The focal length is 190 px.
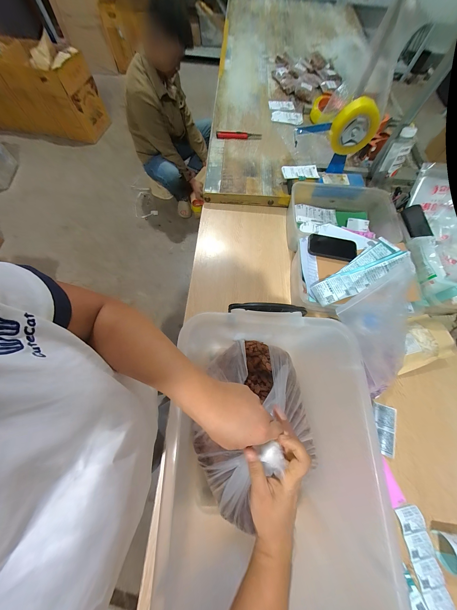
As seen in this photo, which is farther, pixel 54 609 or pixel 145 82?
pixel 145 82

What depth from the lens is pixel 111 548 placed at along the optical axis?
0.147 meters

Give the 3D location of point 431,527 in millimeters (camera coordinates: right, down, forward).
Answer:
(482, 530, 458)

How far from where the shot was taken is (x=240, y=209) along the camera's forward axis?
30.91 inches

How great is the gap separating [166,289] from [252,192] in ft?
3.371

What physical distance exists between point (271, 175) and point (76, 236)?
178.1cm

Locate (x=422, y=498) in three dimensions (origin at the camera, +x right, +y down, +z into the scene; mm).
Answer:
(479, 478, 475)

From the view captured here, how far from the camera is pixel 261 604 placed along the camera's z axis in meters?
0.195

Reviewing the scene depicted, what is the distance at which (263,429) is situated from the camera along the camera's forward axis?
230mm

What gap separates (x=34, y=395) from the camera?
14.5 cm

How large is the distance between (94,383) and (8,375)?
6.2cm

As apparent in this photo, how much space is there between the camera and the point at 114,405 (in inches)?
7.82

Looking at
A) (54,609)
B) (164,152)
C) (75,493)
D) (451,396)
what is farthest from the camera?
(164,152)

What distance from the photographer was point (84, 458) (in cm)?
16.5

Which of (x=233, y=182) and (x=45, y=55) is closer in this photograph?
(x=233, y=182)

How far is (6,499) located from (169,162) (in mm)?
1625

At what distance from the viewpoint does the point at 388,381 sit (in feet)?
1.648

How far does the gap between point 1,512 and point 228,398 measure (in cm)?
18.4

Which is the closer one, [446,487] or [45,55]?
[446,487]

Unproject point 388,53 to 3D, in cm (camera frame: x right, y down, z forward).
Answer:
(60.1, -94.6, 72.3)

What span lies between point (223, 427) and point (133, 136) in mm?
1749

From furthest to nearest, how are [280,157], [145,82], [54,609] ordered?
[145,82] > [280,157] > [54,609]

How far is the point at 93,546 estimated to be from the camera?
0.136 meters
